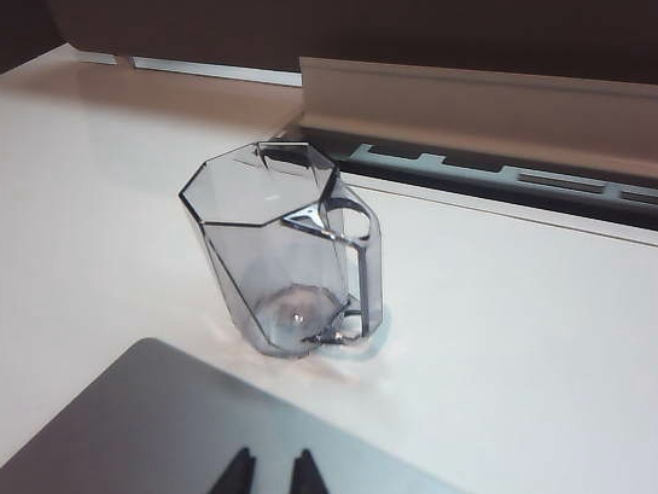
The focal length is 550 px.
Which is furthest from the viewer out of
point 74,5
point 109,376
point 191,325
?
point 74,5

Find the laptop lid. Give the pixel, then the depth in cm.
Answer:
(178, 451), 25.5 cm

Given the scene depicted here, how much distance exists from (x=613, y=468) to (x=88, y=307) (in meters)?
0.325

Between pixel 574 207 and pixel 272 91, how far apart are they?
0.366 metres

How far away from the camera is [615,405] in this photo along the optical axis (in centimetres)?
26.5

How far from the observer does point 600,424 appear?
258mm

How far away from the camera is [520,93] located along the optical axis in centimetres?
43.9

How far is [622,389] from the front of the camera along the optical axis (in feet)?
0.888

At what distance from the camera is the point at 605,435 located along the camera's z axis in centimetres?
25.3

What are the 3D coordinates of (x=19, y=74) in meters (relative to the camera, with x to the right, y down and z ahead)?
(-0.444, -0.248, 0.796)

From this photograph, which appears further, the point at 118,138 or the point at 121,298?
the point at 118,138

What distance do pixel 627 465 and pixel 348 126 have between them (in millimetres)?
380

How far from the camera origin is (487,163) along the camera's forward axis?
0.449 meters

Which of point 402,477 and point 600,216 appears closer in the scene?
point 402,477

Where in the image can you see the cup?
(285,251)

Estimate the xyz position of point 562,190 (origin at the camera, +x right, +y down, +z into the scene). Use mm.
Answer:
(171, -42, 405)

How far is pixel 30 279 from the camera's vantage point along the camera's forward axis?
1.348ft

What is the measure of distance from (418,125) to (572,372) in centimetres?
28.5

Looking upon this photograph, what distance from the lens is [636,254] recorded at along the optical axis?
1.121 feet
